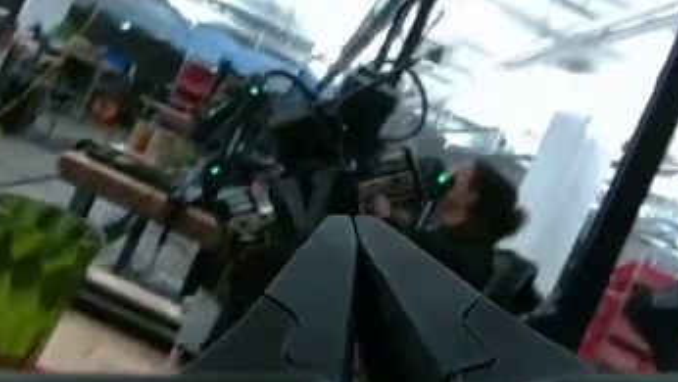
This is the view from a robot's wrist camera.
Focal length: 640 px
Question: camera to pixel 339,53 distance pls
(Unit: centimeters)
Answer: 574.8 cm

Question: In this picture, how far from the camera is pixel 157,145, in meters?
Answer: 2.113 m

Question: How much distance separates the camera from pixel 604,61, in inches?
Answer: 198.9 in

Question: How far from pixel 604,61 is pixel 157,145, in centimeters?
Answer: 408.8 cm

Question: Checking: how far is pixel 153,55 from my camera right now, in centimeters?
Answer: 552.5 cm

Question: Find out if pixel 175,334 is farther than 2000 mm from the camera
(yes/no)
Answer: no

